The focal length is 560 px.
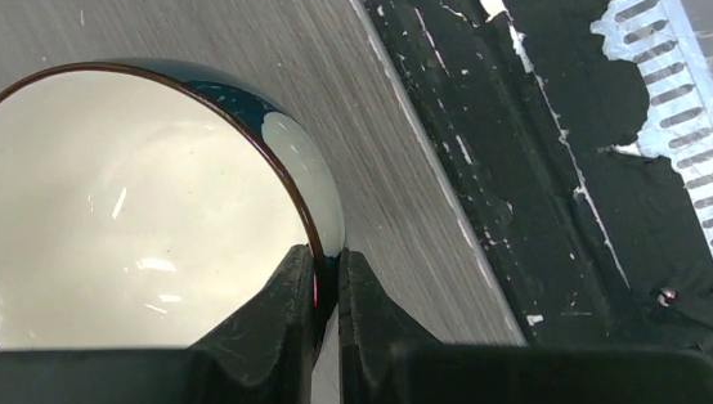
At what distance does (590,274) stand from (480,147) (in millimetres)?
91

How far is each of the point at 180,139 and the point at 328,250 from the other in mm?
77

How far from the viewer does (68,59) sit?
0.38m

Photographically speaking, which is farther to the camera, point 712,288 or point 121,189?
point 712,288

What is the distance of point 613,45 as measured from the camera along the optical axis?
0.27 m

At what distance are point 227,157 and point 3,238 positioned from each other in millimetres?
72

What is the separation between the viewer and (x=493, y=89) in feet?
0.96

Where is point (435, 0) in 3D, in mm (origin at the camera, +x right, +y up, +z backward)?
(41, 104, -286)

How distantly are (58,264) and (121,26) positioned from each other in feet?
0.76

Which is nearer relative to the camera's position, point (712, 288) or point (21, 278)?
point (21, 278)

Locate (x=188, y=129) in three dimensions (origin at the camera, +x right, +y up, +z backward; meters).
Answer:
(-0.055, 0.024, -0.179)

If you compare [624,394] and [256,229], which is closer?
[624,394]

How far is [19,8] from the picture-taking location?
379 mm

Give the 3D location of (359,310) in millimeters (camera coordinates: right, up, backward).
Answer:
(0, -18, -95)

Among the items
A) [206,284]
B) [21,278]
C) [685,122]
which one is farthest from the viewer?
[685,122]

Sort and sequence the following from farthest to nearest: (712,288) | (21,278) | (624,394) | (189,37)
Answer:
(189,37), (712,288), (21,278), (624,394)

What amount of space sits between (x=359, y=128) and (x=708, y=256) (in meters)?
0.19

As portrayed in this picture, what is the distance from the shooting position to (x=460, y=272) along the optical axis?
33.5 cm

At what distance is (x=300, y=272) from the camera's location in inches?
4.56

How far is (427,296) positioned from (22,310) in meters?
0.23

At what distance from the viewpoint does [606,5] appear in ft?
0.85

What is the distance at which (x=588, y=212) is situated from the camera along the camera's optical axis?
0.972 ft

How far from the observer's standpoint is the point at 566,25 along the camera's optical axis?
0.27m
